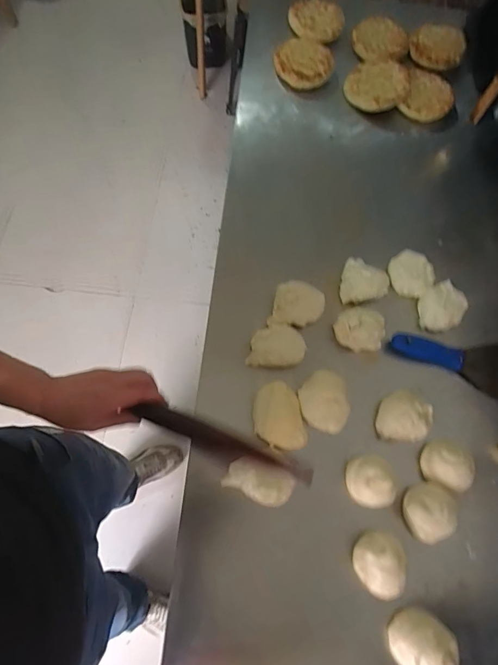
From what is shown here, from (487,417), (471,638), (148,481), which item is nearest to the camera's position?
(471,638)

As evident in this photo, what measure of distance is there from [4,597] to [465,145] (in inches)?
46.72

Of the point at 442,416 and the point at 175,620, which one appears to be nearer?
the point at 175,620

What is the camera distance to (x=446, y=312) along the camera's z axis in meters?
0.67

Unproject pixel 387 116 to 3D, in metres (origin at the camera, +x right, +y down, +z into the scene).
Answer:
(0.295, -0.459, 0.841)

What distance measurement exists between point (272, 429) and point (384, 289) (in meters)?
0.31

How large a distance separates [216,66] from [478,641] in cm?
237.2

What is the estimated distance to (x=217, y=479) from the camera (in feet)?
2.98

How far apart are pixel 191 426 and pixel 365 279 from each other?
0.38 meters

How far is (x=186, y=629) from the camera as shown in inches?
21.25

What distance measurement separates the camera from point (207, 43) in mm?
1927

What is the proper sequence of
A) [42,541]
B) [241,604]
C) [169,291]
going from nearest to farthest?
[42,541] < [241,604] < [169,291]

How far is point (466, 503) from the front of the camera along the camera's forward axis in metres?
0.56

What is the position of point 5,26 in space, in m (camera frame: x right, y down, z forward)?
(-1.310, -1.647, 2.133)

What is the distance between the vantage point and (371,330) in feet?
2.10

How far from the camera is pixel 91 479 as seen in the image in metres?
0.66

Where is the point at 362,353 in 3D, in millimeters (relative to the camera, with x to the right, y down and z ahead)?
(189, 36, 656)

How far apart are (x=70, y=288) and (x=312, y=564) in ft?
4.90

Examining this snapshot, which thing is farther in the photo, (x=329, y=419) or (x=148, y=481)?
(x=148, y=481)

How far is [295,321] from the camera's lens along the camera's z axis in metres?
0.66

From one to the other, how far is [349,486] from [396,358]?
229 millimetres

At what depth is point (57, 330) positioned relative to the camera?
1778 millimetres

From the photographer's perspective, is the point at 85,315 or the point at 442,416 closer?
the point at 442,416
